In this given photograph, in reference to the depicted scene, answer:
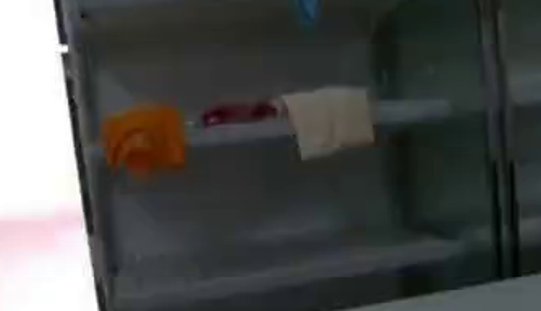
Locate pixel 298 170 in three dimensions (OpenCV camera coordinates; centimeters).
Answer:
(8.1, 5.1, 166.1)

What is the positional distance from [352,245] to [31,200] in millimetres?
1016

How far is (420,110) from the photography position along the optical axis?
1.400m

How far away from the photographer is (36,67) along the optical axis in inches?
65.91

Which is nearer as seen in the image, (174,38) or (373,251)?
(373,251)

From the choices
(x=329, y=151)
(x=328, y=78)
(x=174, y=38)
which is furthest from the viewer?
(x=328, y=78)

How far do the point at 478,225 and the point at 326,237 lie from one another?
0.419m

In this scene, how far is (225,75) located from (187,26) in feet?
0.698

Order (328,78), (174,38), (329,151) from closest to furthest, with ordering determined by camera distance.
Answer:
(329,151), (174,38), (328,78)

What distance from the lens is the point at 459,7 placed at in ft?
4.495

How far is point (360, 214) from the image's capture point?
1.711 metres

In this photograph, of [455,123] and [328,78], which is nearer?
[455,123]

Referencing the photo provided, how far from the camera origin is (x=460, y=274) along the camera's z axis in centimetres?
148.2

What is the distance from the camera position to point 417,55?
5.083ft

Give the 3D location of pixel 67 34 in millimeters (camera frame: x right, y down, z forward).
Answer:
(-409, -241, 1066)

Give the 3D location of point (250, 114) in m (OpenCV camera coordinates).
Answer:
(-0.056, -0.102, 1.388)

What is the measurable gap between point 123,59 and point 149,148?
0.496 m

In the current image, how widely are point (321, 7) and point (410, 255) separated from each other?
2.289 ft

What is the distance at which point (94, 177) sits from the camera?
1076mm

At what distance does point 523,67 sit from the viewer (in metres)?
1.885

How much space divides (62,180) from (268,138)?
2.521 feet

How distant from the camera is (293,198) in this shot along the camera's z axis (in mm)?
1655
